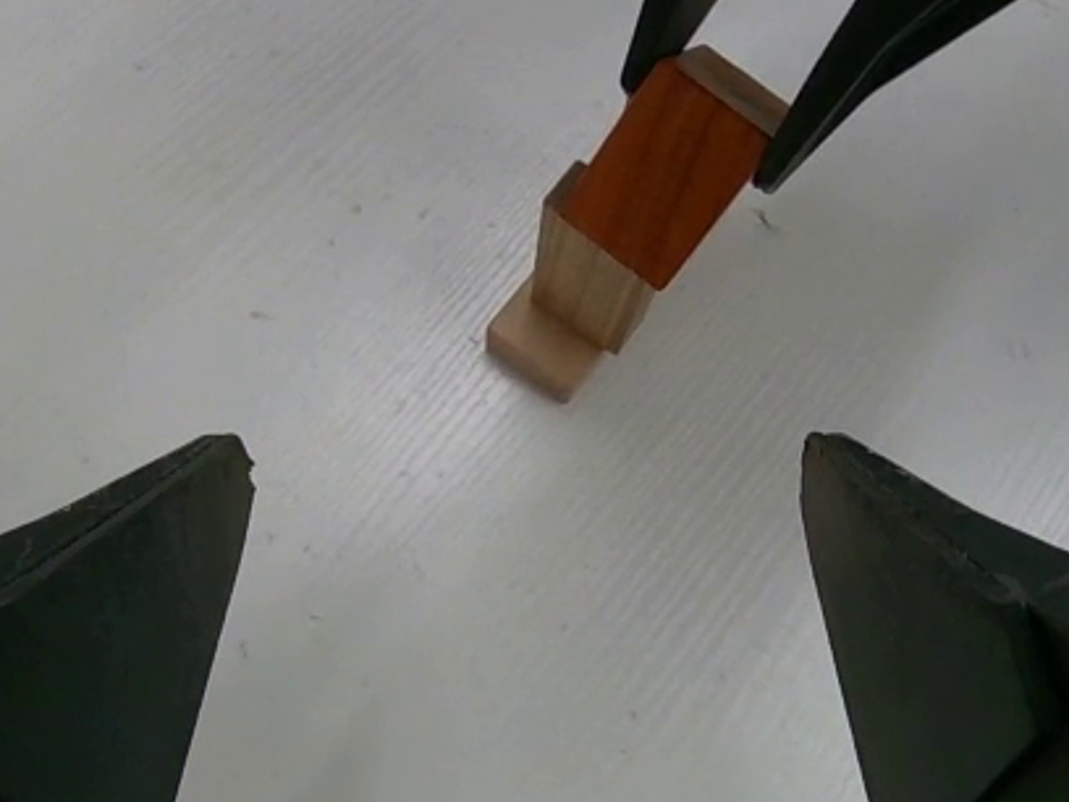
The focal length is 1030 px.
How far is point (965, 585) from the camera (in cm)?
8.9
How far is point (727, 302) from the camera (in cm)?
30.8
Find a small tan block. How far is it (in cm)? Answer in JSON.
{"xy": [530, 342], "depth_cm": 28.4}
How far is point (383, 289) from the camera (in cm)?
30.0
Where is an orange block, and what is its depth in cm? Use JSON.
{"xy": [687, 140], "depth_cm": 21.6}
